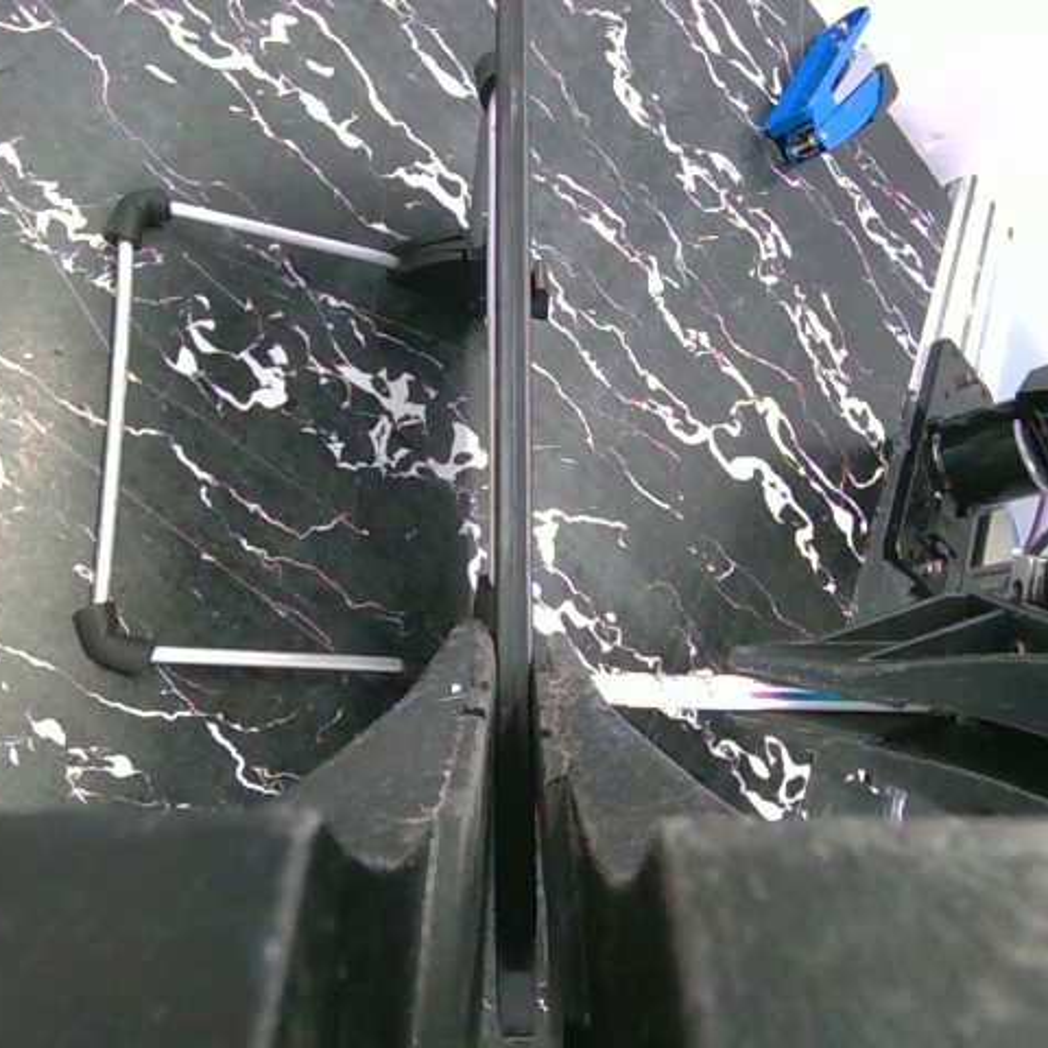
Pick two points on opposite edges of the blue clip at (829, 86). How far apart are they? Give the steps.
True span ≈ 5.8 cm
Edges: (804, 57), (861, 125)
Span in the image = √((861 - 804)² + (125 - 57)²) = 89 px
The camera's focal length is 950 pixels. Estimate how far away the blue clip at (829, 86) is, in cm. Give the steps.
Distance from the camera = focal length · true span / span in the image = 950 · 5.8 / 89 = 61.9 cm
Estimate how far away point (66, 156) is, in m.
0.30
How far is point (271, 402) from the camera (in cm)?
32.8
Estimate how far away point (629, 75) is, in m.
0.50
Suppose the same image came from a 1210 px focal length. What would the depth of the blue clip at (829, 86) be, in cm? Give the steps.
Distance from the camera = focal length · true span / span in the image = 1210 · 5.8 / 89 = 78.9 cm
